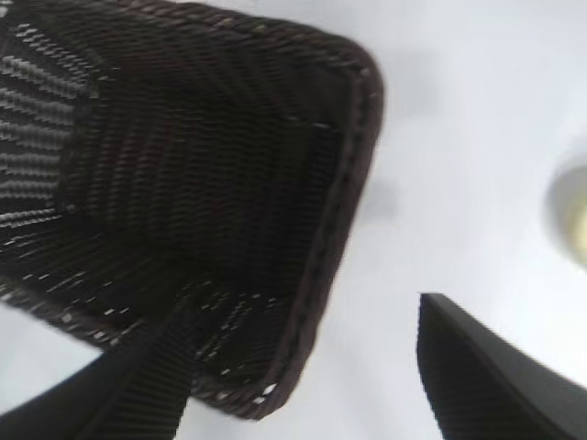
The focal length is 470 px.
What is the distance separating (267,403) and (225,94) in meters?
0.22

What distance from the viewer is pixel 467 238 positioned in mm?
315

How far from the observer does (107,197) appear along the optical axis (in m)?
0.38

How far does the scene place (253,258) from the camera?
344mm

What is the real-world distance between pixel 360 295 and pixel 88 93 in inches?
10.89

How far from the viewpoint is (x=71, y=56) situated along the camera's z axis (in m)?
0.37

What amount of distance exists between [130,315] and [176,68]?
0.564 ft

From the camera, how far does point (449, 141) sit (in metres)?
0.33

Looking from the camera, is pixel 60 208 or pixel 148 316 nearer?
pixel 148 316

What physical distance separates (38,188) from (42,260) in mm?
84

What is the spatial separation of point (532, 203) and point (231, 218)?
0.21 m

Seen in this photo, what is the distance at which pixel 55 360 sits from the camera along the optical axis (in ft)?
1.30

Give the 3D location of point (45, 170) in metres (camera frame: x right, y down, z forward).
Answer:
(-0.203, -0.032, 0.384)

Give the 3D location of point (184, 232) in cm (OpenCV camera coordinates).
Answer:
(-8.6, 1.7, 36.2)

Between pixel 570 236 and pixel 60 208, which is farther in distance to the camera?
pixel 60 208

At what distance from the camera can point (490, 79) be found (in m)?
0.32

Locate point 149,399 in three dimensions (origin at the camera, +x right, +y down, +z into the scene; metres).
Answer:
(-0.028, 0.036, 0.091)

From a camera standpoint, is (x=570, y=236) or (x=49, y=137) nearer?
(x=570, y=236)

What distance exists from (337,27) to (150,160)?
0.582ft

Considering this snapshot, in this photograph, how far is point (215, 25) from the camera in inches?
10.12

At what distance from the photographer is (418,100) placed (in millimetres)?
334
